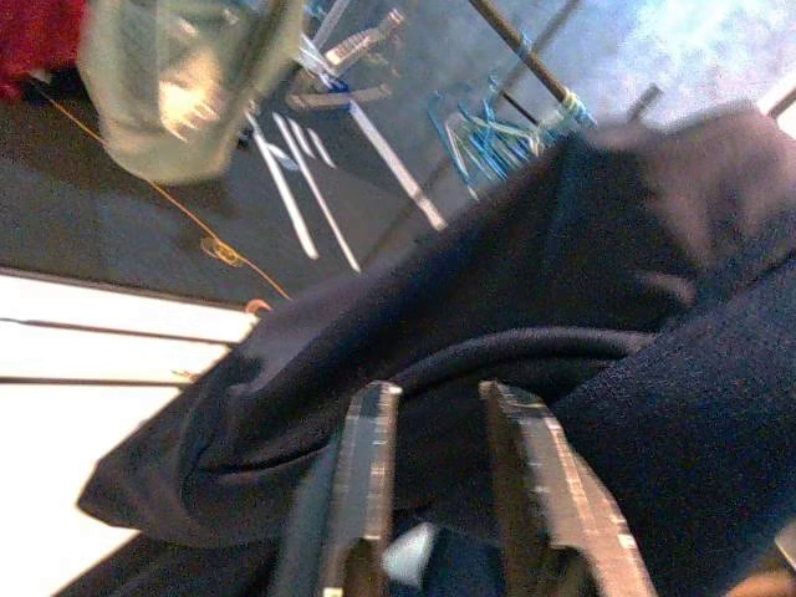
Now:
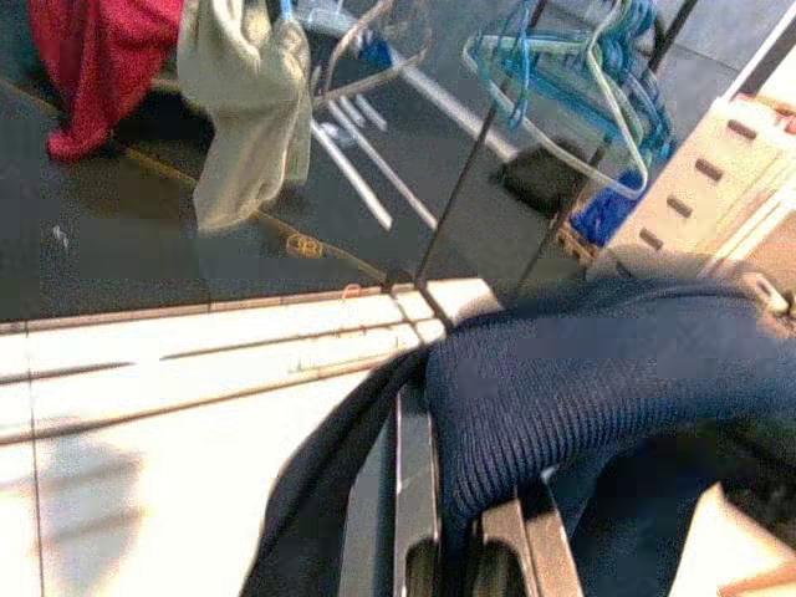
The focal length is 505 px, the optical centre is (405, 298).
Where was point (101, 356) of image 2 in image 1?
out of view
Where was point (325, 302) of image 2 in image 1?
[226, 311]
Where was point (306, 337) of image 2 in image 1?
[195, 341]
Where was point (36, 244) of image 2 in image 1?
out of view
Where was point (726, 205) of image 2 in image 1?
hidden
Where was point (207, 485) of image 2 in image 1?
[35, 475]
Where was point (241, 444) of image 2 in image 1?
[92, 437]
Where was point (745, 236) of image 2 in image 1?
hidden
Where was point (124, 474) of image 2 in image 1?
out of view
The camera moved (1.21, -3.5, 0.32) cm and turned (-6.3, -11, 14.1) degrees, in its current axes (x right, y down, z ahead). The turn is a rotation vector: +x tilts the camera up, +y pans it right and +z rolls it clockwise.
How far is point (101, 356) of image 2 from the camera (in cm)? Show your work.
Match in image 1: out of view, so can't triangulate
Estimated depth ≈ 92.9 cm
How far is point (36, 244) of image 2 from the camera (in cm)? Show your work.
Match in image 1: out of view, so can't triangulate
Estimated depth ≈ 104.6 cm
